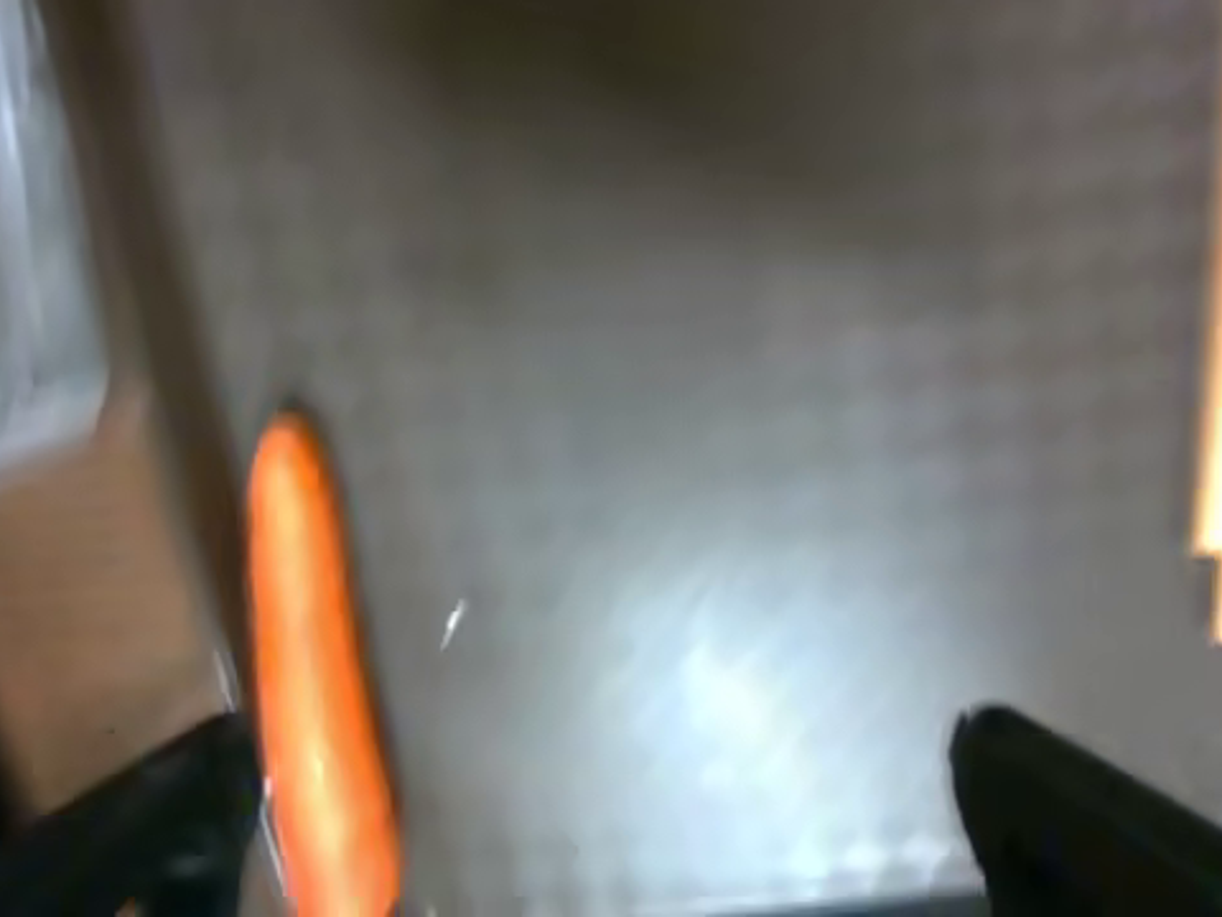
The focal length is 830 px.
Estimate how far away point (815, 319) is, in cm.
20.3
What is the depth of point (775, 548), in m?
0.218
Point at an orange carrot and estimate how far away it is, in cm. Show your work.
Location: (324, 755)
Edges: (257, 680), (360, 661)
Size in pixels = √((360 − 257)² + (680 − 661)²) = 105 px
Physical size ≈ 2.7 cm
Depth = focal length × physical size / size in pixels = 830 × 2.7 / 105 = 21.3 cm
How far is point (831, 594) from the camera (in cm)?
22.1
